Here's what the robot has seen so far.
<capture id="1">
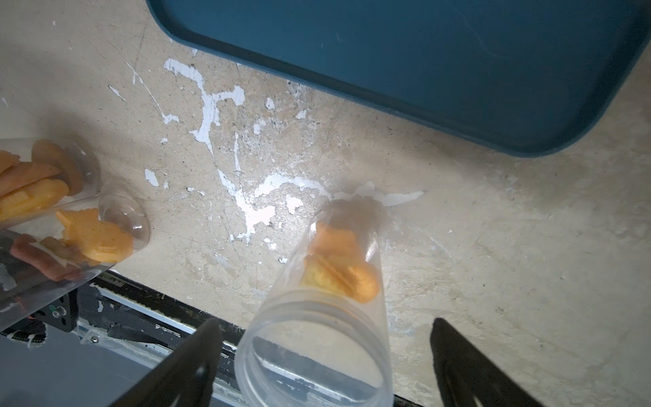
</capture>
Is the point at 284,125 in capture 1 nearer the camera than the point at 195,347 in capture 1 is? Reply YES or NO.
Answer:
NO
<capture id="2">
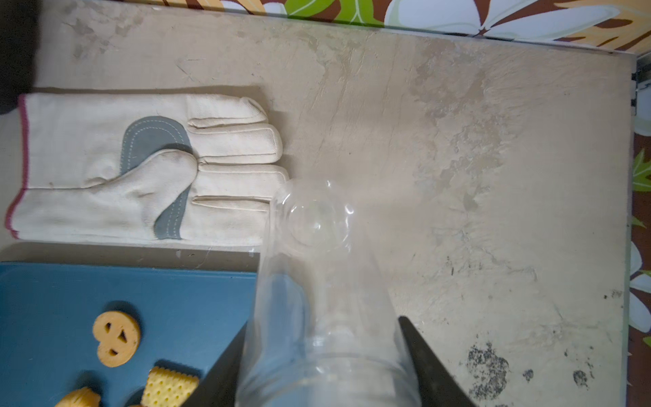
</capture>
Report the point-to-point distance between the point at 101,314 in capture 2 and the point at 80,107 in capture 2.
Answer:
Around 7.1 in.
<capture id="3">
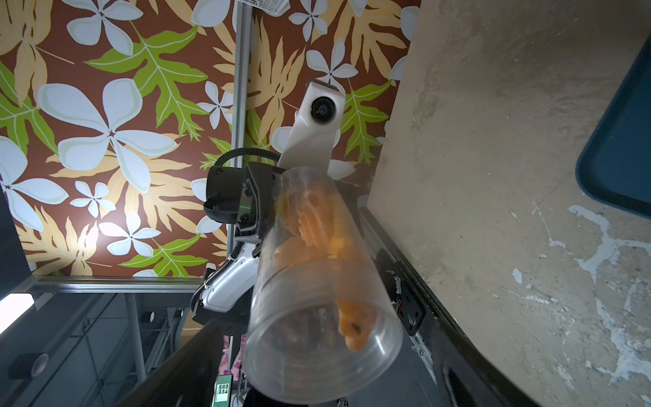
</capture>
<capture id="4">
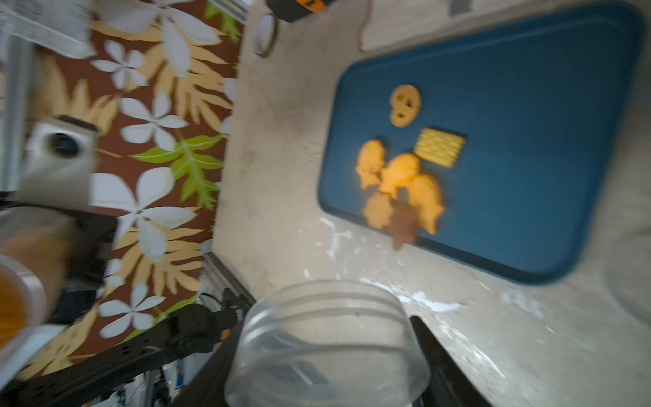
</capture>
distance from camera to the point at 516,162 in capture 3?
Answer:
12.1 in from the camera.
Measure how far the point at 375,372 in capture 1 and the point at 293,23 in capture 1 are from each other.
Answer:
7.7 in
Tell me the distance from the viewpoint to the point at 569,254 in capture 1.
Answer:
Approximately 6.8 in.
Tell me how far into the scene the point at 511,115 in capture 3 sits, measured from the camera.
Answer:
I'd estimate 12.6 in.
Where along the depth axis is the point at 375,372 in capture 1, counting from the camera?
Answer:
Estimated at 3.5 in.
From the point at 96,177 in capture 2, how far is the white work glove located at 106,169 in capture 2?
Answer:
I get 0.4 in.
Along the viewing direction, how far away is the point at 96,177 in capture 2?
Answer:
The camera is 8.4 in from the point at 96,177 in capture 2.
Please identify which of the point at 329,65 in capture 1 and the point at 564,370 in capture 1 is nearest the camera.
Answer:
Should be the point at 329,65 in capture 1.
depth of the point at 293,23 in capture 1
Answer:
Its depth is about 6.2 in.
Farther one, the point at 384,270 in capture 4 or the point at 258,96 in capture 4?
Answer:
The point at 258,96 in capture 4, by depth.
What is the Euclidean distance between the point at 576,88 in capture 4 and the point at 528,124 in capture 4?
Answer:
Looks like 1.5 in.
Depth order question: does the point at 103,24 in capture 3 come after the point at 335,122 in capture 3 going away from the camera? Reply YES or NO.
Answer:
YES
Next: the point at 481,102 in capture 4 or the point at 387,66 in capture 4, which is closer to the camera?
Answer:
The point at 481,102 in capture 4, it seems.
